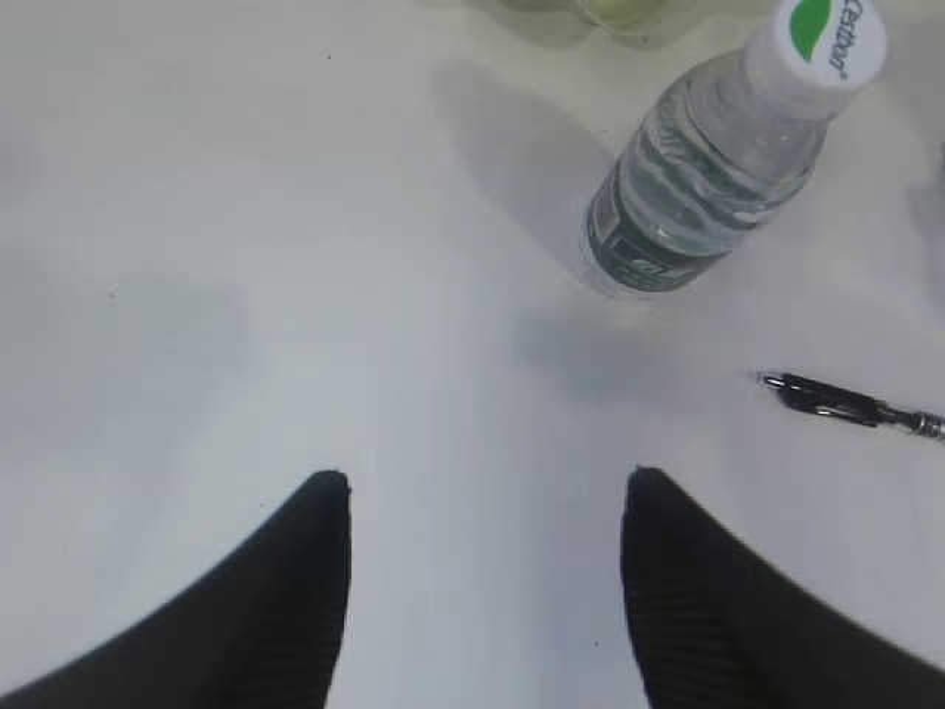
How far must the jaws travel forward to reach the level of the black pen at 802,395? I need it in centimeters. 21
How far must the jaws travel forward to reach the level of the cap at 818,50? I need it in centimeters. 10
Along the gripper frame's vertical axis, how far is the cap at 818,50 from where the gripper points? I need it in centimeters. up: 7
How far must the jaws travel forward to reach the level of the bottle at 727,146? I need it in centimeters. 13
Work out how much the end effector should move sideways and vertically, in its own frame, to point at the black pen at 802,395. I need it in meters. right: 0.15; down: 0.08
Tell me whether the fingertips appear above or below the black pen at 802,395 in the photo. below
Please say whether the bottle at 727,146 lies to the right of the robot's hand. yes
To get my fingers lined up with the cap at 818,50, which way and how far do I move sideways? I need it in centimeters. right: 8
